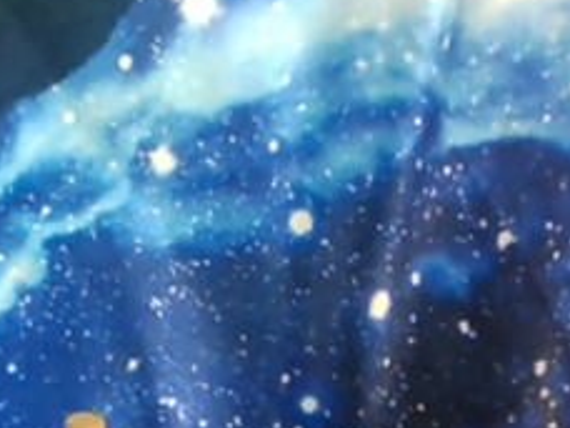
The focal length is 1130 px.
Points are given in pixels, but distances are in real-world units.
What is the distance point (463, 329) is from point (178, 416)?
106mm

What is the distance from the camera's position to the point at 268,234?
1.201 feet

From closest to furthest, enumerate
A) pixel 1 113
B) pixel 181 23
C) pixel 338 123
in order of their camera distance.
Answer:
pixel 1 113
pixel 181 23
pixel 338 123

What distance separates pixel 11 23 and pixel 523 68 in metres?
0.18

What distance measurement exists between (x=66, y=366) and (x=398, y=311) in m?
0.12

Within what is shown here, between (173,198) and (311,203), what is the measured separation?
0.154ft

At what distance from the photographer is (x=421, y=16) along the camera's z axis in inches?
14.97

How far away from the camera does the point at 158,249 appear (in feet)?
1.15

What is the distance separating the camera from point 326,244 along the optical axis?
373mm

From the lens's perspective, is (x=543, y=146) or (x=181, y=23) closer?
(x=181, y=23)

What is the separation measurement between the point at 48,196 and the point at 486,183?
15.2 cm

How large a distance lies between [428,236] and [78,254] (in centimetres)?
12.1

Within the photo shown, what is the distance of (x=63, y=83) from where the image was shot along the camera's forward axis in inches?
13.14

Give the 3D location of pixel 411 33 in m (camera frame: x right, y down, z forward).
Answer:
(0.040, -0.058, 0.379)

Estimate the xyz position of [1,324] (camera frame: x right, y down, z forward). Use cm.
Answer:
(-8.4, 3.3, 32.9)

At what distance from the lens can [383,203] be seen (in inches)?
14.97

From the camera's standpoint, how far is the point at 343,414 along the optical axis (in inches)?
14.97

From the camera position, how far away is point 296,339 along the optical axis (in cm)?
37.2

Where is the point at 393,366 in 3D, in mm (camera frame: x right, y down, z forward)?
(36, 51, 388)

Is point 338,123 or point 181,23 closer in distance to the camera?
point 181,23

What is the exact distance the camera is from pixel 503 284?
40.4 centimetres

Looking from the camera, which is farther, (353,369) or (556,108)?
(556,108)

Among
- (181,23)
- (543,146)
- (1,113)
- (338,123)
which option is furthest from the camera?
(543,146)
